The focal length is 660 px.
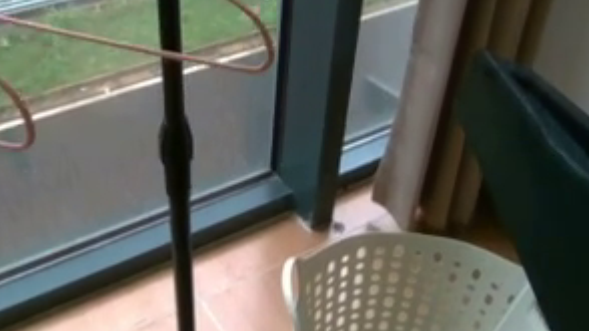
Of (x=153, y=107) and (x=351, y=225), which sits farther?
(x=351, y=225)

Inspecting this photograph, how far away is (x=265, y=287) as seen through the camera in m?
1.488

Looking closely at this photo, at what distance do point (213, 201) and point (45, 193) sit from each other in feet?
1.375

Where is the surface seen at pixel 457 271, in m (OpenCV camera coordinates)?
(0.278, 0.183, 1.247)

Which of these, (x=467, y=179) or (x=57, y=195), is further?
(x=467, y=179)

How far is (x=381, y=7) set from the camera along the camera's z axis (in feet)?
4.887

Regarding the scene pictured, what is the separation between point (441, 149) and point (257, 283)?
500mm

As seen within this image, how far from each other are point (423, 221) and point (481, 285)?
17.48 inches

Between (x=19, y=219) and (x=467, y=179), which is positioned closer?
(x=19, y=219)

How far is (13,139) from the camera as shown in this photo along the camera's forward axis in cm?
116.3

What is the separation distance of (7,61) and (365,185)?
3.248 ft

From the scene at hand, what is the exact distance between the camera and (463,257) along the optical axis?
4.037 feet

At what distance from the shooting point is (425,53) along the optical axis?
137.1cm

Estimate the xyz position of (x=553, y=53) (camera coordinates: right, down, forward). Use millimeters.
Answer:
(542, -244, 1494)

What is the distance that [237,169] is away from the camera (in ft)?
5.287

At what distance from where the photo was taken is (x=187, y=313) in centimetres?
75.1

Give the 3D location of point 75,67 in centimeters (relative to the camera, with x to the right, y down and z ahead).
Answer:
(-40.7, -18.2, 115.9)

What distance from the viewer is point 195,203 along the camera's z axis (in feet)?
5.103

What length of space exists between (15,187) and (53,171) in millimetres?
81

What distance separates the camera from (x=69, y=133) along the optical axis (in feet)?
4.067

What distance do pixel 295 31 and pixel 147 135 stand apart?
38.7 centimetres
